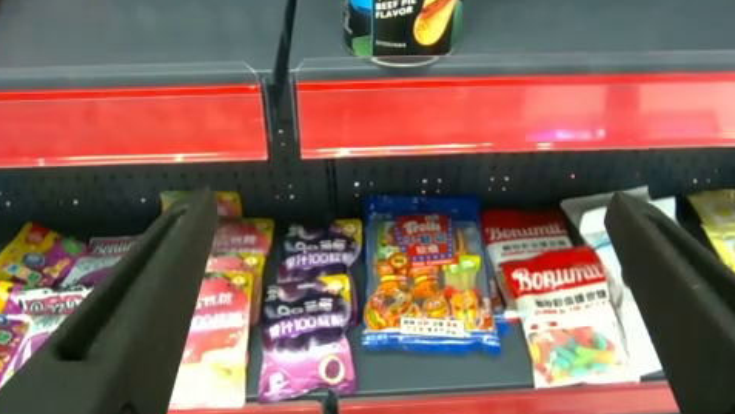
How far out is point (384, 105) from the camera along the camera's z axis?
26.6 centimetres

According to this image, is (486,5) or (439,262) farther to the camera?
(439,262)

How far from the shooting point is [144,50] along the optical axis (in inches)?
11.17

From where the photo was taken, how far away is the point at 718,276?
3.72 inches

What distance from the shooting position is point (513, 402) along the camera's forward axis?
0.559 metres

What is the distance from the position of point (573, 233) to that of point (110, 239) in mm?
653

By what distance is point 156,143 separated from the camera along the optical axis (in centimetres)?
27.4

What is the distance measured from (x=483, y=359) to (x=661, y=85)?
394mm

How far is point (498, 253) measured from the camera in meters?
0.671

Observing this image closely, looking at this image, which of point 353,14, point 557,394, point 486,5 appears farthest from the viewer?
point 557,394

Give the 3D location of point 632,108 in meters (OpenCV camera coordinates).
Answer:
(0.141, -0.052, 0.269)

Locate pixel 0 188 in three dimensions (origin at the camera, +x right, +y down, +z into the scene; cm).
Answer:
(-50.5, -2.5, 70.1)

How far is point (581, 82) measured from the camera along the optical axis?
265 mm

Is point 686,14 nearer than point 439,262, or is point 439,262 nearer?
point 686,14

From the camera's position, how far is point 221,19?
0.312 meters

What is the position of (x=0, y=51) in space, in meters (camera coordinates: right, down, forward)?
(-0.204, -0.086, 0.287)

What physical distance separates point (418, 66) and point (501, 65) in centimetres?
4.3

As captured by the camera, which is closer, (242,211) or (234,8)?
(234,8)

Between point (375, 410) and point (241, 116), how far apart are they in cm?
39.9

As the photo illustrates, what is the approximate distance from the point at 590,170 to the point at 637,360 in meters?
0.271

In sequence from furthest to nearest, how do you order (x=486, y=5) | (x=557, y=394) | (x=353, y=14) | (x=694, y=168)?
(x=694, y=168) → (x=557, y=394) → (x=486, y=5) → (x=353, y=14)

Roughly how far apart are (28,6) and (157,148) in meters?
0.155

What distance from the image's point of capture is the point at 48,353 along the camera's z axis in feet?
0.253
